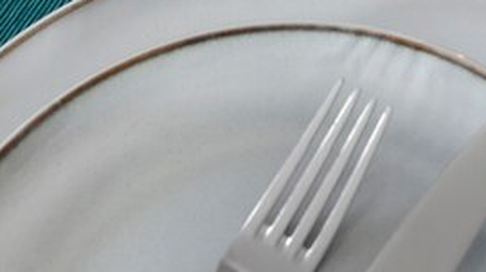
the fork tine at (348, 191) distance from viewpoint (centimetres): 53
